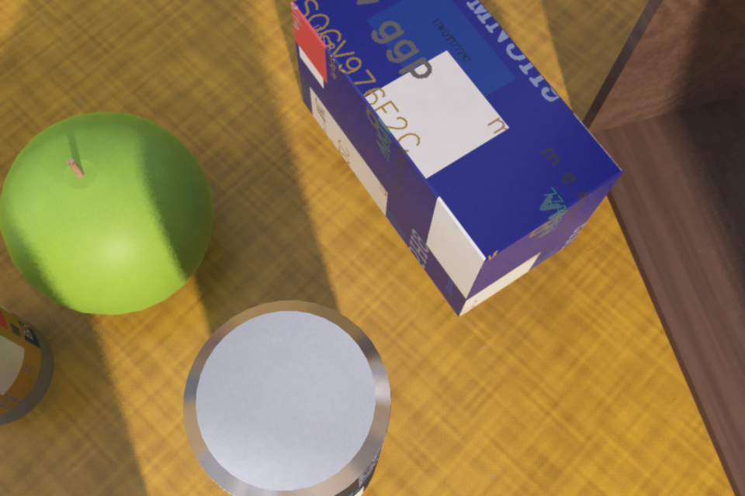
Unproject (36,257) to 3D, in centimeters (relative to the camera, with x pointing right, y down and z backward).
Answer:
(-12.1, 0.3, -28.8)

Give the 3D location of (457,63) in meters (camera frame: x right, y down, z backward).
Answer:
(0.032, -0.069, -0.301)

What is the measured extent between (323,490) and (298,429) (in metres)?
0.02

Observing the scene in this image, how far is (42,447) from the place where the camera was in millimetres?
325

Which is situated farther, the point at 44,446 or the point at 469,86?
the point at 44,446

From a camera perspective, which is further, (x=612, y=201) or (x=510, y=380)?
(x=612, y=201)

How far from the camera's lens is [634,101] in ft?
1.16

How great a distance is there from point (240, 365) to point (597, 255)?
20.6 cm

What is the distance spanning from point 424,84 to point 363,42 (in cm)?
2.9

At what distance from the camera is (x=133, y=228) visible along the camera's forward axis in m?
0.29

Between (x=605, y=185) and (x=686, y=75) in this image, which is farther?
(x=686, y=75)

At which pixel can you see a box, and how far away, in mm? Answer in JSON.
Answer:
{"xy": [451, 136], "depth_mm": 291}

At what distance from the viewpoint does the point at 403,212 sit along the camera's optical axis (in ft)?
1.09

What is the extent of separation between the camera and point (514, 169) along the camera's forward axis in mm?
287

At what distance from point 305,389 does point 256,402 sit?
0.01 meters

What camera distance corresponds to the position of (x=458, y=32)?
30.5 cm

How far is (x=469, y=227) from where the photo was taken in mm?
279

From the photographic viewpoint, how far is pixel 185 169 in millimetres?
305
